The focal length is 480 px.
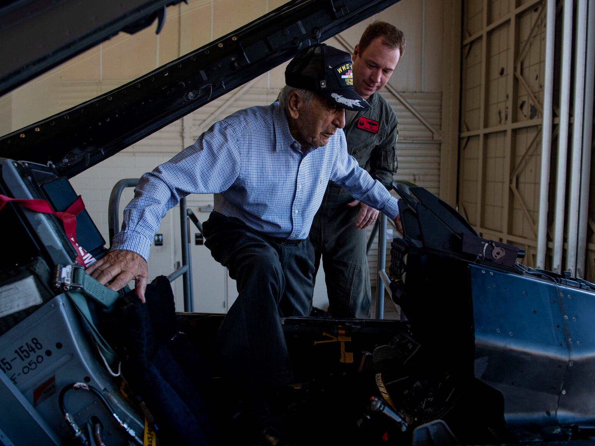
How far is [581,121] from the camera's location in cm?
547

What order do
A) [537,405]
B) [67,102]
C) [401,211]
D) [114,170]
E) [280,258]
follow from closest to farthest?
1. [537,405]
2. [401,211]
3. [280,258]
4. [67,102]
5. [114,170]

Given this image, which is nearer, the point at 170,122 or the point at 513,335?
the point at 513,335

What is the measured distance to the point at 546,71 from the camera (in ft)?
18.5

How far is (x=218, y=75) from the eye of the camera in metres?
2.10

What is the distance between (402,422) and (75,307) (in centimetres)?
93

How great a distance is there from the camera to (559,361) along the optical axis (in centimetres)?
136

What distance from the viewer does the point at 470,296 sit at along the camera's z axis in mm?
1383

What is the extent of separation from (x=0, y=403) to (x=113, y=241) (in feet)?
1.73

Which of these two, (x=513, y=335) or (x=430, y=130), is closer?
(x=513, y=335)

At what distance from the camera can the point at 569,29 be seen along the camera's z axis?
5.42 metres

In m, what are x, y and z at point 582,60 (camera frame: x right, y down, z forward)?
(3.32, -1.90, 5.36)

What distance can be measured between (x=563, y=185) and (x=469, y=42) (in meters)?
3.22

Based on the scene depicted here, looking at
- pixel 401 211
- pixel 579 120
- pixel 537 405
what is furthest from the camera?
pixel 579 120

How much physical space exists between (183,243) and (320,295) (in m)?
3.50

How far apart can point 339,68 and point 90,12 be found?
102 cm

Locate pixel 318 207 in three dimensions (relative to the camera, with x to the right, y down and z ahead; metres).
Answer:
(0.10, -0.07, 2.14)

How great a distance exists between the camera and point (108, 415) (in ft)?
3.97

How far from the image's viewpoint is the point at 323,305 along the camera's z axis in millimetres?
6305

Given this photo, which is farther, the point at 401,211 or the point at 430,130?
the point at 430,130

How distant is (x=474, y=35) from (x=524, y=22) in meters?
1.26

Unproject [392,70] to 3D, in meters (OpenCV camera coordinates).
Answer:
(0.51, -0.81, 2.52)

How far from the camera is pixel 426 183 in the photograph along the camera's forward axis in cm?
802
